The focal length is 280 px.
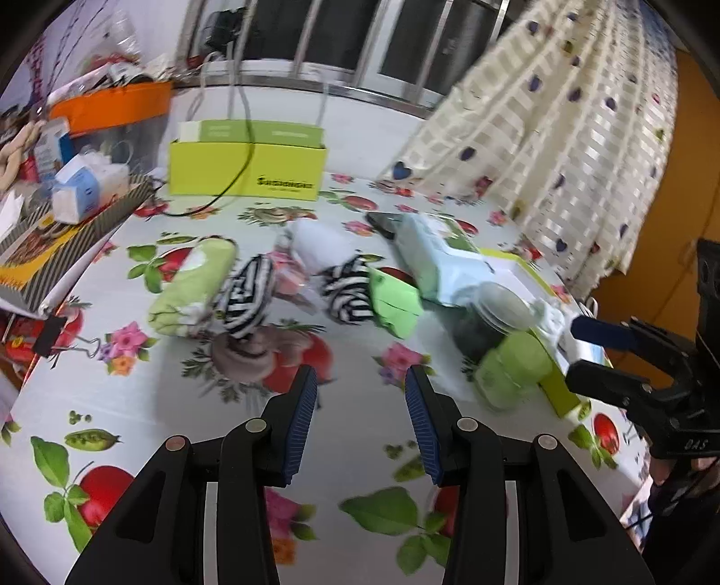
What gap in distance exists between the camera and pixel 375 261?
0.354 metres

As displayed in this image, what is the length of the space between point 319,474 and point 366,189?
22.59 inches

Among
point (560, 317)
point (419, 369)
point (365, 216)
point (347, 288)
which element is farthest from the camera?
point (365, 216)

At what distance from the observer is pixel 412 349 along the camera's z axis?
0.837 feet

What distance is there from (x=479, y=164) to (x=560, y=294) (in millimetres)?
372

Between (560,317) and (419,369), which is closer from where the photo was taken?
(419,369)

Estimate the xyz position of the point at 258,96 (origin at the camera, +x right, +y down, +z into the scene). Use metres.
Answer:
(-0.217, -0.448, 0.450)

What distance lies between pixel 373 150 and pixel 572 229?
71.1cm

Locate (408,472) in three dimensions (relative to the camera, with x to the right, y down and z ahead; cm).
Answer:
(3.5, 11.8, 16.3)

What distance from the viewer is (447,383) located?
0.233m

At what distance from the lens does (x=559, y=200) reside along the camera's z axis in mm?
685

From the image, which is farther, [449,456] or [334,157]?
[334,157]

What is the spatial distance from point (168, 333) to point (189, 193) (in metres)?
0.318

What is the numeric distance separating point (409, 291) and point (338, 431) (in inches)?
7.23

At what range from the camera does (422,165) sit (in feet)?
1.930

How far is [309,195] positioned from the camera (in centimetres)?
45.2

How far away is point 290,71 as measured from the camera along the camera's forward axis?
0.439 m

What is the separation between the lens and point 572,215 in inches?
26.95

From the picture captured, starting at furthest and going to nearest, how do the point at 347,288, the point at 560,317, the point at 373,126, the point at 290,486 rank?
1. the point at 373,126
2. the point at 560,317
3. the point at 347,288
4. the point at 290,486

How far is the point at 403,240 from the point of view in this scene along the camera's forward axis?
362 mm

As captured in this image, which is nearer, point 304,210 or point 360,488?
point 360,488

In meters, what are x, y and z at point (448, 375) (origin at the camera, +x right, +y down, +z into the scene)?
(0.084, 0.068, 0.240)

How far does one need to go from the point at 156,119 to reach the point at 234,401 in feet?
2.064
